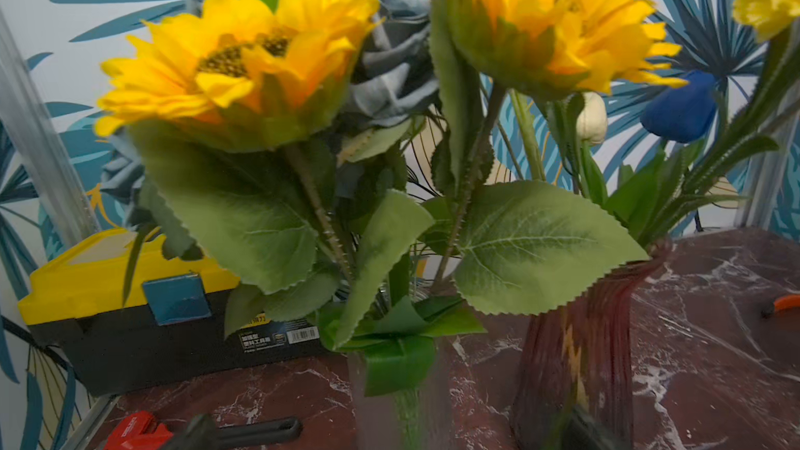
| shift to point the gripper at the stem near (301, 163) | left 1.5 inches, then up 1.6 inches |
| end effector centering move for the big leaf near (239, 208) | left 2.5 inches, then up 1.1 inches |
| gripper advance to level with the vase near (577, 344) | 5.4 inches |
| sideways alignment to the vase near (577, 344) | right 5.7 inches |
| the big leaf near (239, 208) depth value | 5.7 inches |
| the stem near (301, 163) distance from lens | 6.1 inches |
